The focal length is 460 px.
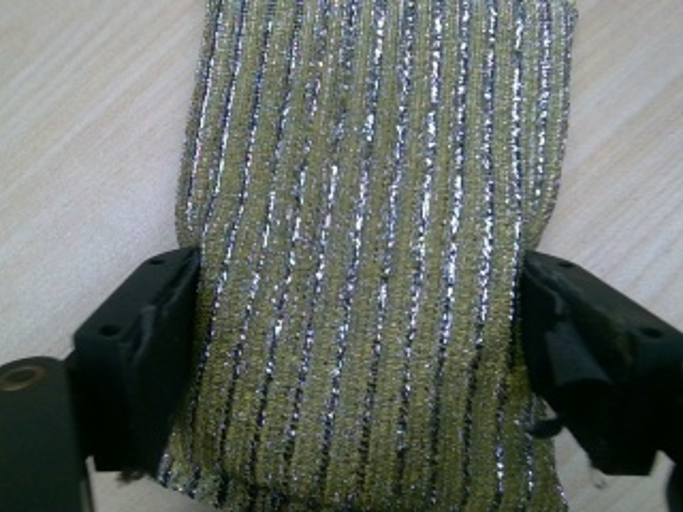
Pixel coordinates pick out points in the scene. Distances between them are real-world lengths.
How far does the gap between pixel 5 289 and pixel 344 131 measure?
94mm

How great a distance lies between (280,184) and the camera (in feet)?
0.313

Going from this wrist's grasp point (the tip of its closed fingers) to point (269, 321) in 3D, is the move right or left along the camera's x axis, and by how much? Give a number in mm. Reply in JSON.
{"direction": "left", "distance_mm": 17}

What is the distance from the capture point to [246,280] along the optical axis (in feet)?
0.302

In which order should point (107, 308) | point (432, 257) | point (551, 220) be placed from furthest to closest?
1. point (551, 220)
2. point (432, 257)
3. point (107, 308)

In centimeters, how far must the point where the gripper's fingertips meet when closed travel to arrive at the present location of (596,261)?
5.9

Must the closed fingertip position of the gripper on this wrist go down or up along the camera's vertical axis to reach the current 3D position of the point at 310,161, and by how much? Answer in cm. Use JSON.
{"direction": "up", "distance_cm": 2.7}

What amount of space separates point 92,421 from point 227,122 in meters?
0.064

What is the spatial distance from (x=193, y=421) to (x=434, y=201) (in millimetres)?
65

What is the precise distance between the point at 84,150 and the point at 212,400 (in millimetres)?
76

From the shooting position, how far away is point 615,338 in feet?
0.227

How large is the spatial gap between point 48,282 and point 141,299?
0.057 m

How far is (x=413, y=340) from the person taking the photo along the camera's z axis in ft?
0.294

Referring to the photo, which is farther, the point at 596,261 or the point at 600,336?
the point at 596,261

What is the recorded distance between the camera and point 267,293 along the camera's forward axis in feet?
0.300

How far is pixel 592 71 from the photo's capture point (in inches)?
4.85

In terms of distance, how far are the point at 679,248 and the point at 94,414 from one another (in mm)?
131

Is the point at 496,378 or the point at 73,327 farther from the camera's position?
the point at 73,327

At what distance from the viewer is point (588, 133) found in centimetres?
12.1

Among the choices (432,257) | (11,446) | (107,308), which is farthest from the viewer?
(432,257)

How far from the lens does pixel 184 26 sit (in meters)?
0.123

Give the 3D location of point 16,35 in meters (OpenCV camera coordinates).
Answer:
(-0.090, -0.061, 0.122)

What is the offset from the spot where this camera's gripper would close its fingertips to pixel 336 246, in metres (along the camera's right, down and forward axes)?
(-0.004, -0.009, -0.021)

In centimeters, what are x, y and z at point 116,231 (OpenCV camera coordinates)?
(-5.7, -0.6, 11.5)

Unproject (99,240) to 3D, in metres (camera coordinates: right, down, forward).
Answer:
(-0.062, -0.004, 0.114)

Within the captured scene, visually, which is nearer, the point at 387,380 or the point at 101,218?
the point at 387,380

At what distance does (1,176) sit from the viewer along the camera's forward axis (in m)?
0.116
